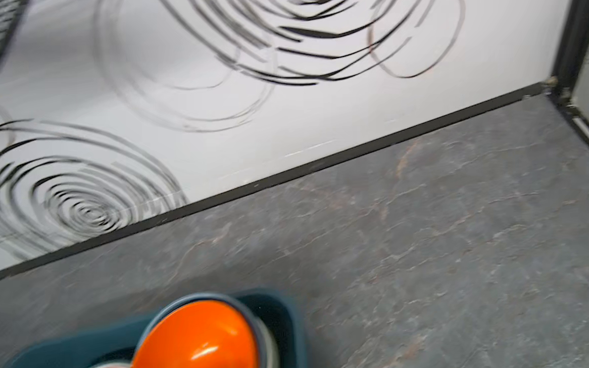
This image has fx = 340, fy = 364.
Input: From this vantage point, how far off is the spot at pixel [373, 311]? Report lengths in inches.
Output: 14
Input: From this vantage point, how far off is the spot at pixel [142, 182]? Report lengths in inches.
Output: 23
Input: From this vantage point, how far off is the orange bowl seen at [193, 362]? Report lengths in inches.
Output: 12
Input: From this vantage point, how far off is the spot at pixel [66, 249]? Report lengths in inches.
Output: 26
Input: From this vantage point, how far off is the spot at pixel [119, 169]? Report lengths in inches.
Output: 22
Input: From this vantage point, how far off is the spot at pixel [15, 153]? Report lengths in inches.
Output: 21
